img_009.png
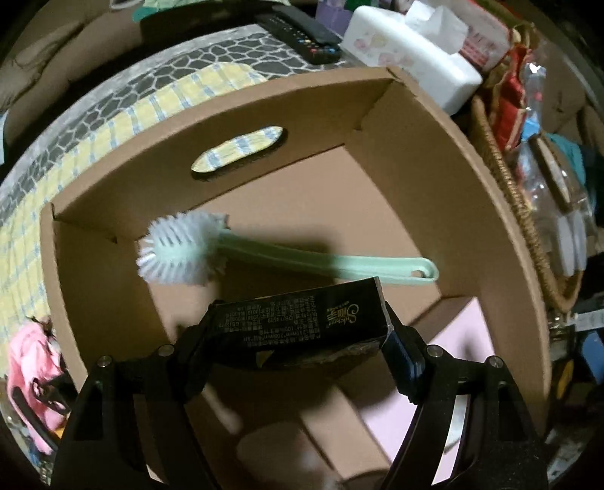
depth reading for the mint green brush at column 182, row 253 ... 12.0cm.
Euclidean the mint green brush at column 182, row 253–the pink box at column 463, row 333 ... 18.6cm.
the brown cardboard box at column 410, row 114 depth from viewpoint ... 11.9cm.
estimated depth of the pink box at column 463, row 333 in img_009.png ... 12.2cm.
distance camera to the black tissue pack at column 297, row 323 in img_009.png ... 8.7cm.
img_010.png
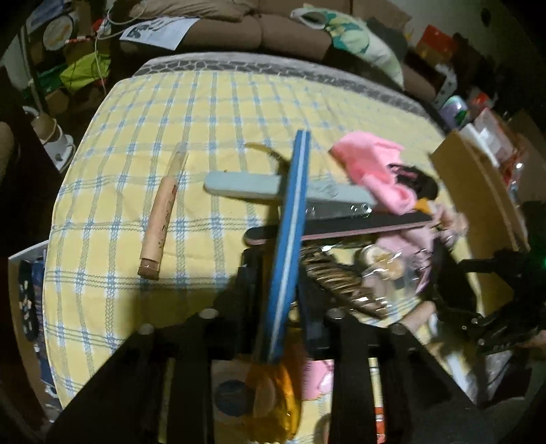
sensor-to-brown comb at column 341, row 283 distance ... 13.2cm.
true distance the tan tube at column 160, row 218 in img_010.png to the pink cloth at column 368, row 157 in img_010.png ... 19.2cm.
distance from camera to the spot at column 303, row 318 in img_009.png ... 8.8cm.
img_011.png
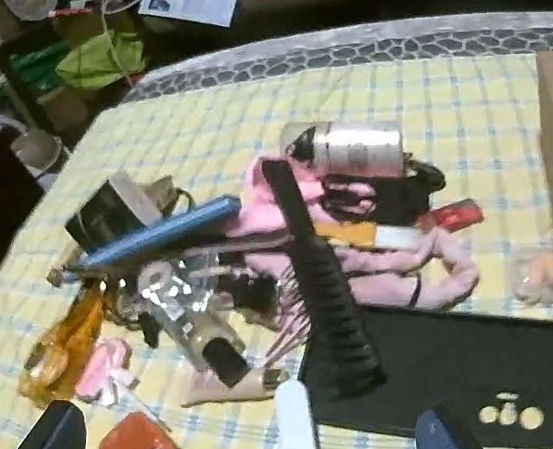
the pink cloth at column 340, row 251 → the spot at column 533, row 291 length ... 13.1cm.
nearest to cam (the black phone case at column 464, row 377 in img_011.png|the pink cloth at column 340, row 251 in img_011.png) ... The black phone case.
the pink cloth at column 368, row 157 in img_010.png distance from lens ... 18.6cm.
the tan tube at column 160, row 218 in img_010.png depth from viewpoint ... 13.8cm.
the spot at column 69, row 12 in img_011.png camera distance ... 129.4cm.
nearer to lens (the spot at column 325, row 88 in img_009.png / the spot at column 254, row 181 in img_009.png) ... The spot at column 325, row 88 in img_009.png.
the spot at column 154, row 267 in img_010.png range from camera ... 12.5cm.
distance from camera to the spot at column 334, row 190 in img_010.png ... 17.1cm.
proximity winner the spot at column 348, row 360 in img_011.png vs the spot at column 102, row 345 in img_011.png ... The spot at column 348, row 360 in img_011.png.
